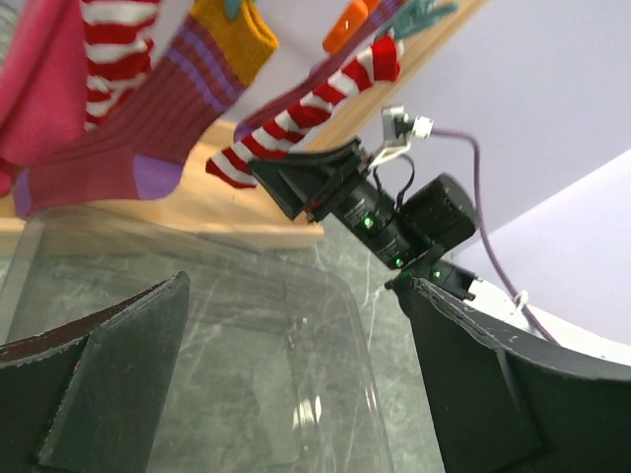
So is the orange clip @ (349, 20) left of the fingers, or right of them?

Going by the photo, right.

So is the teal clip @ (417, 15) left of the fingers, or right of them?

Going by the photo, right.

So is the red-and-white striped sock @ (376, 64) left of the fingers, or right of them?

Going by the photo, right.

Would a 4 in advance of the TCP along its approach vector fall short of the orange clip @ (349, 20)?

yep

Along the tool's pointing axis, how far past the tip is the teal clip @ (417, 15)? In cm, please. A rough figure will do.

Still 27 cm.

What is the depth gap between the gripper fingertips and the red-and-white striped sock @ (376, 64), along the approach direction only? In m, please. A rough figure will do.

About 0.25 m, forward only.

